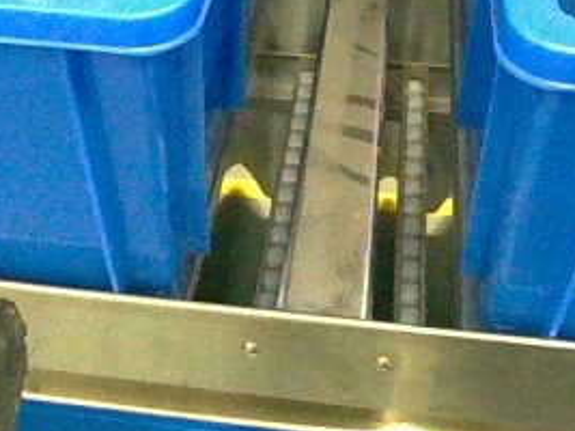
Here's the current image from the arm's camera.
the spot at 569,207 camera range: 311 millimeters
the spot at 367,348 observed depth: 347 millimeters
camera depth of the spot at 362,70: 460 millimeters
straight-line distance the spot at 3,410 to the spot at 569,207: 254 millimeters
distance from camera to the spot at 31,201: 347 millimeters
